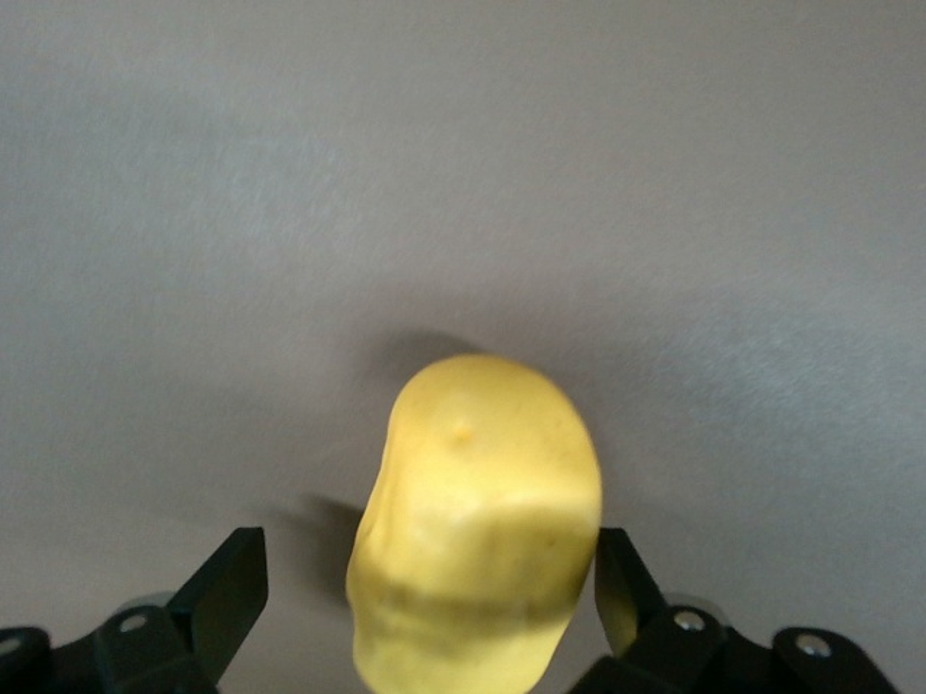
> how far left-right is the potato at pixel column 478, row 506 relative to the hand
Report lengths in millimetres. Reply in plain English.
Best guess: 13 mm right.
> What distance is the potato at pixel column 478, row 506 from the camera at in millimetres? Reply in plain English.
It's roughly 120 mm from the lens.
